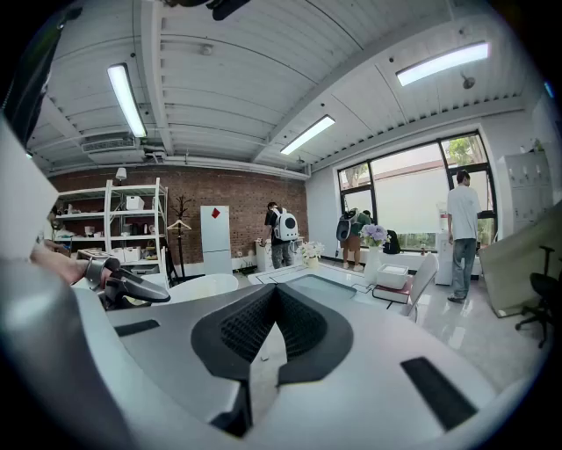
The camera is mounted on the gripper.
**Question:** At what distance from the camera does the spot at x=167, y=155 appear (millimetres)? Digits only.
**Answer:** 2290

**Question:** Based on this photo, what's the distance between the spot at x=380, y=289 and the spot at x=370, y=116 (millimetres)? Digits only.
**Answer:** 2720

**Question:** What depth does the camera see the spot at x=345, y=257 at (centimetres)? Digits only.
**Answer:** 294.4

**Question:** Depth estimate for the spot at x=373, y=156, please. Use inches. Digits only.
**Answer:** 103.0

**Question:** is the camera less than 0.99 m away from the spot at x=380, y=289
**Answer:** Yes.

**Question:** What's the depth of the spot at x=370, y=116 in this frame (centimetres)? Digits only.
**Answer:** 170.0

